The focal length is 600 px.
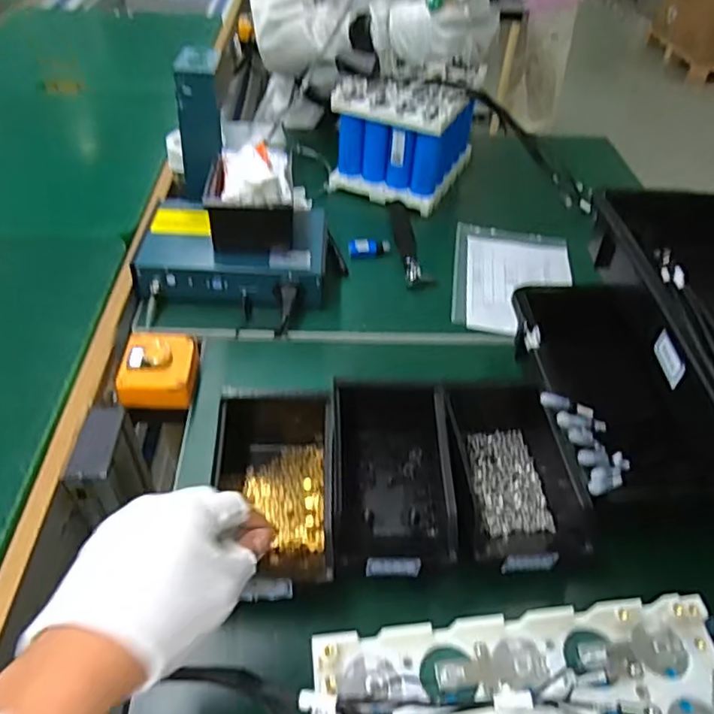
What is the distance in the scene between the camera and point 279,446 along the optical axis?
0.607m

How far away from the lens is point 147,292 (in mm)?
726

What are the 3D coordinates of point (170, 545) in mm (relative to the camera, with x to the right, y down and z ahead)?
(-91, 92, 291)

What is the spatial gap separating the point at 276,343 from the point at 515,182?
2.498 feet

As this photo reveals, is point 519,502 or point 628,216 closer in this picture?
point 519,502

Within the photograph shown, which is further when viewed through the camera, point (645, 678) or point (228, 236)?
point (228, 236)

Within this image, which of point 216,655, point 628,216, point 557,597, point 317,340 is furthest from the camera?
point 628,216

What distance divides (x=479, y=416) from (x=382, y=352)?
13.8cm

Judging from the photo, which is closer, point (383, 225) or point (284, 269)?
point (284, 269)

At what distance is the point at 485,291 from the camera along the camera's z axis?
808mm

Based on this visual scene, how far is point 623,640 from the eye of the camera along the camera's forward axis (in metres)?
0.347

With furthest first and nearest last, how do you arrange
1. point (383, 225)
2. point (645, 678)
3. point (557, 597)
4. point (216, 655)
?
point (383, 225)
point (557, 597)
point (216, 655)
point (645, 678)

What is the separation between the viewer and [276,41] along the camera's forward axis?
923 mm

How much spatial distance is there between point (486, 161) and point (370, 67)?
0.522 metres

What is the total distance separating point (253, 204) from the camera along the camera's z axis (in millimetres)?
729

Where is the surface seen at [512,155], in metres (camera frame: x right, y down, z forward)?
(0.326, -0.420, 1.250)

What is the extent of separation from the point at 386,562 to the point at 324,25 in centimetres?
79.7

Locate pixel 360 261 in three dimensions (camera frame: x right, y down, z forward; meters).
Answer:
(0.005, -0.133, 0.835)

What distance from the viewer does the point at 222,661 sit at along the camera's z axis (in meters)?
0.464

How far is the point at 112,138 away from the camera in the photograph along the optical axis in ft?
5.586

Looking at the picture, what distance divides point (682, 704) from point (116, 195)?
1805 millimetres

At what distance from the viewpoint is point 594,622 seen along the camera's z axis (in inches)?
13.87

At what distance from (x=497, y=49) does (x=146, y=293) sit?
66.99 inches
